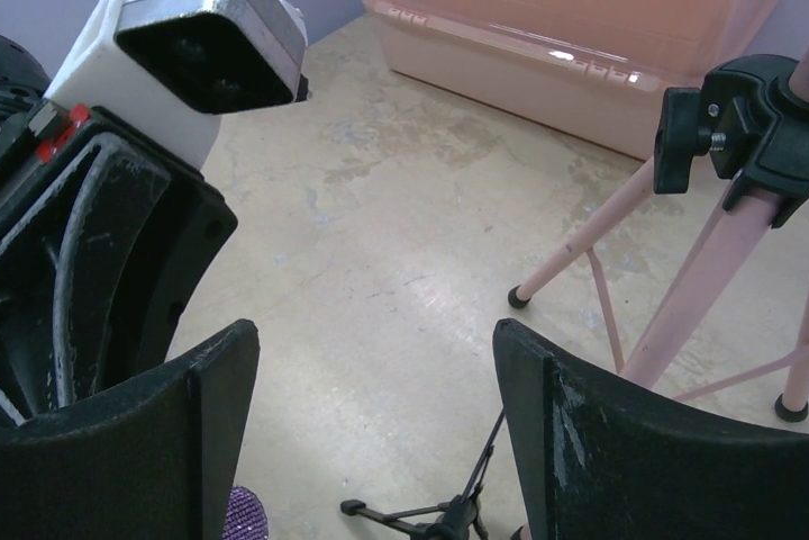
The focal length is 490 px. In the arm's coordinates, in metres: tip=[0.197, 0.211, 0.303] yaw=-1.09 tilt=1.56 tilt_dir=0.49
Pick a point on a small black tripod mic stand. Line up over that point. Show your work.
Small black tripod mic stand: at (460, 518)
Where the gripper would land: (445, 519)
Gap right in the picture ≈ 0.011 m
Gap up in the picture ≈ 0.001 m
Picture right, in the arm's axes = (cos(yaw), sin(yaw)) = (cos(-1.09), sin(-1.09)) = (0.462, -0.887)
Picture up, in the arm's axes = (-sin(yaw), cos(yaw)) = (0.887, 0.462)
Move = gap right × picture right + gap up × picture up = 0.011 × (0.462, -0.887) + 0.001 × (0.887, 0.462) = (0.006, -0.009) m
Goal = tip + move = (0.197, 0.211) + (0.006, -0.009) = (0.203, 0.202) m
Length of the move = √(0.006² + (-0.009)²) = 0.011 m
Lined up before the move (within 0.02 m)? 0.011 < 0.02, so yes
